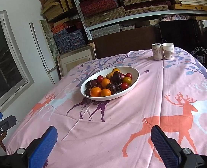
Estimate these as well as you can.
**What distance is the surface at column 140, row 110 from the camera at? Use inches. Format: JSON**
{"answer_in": 12.7}

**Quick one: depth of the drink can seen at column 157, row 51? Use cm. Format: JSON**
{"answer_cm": 59.1}

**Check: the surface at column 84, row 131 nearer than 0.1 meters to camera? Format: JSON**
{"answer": false}

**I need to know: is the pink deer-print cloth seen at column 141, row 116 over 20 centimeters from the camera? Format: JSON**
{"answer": true}

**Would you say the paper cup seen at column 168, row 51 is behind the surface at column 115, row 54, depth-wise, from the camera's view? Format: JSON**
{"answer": false}

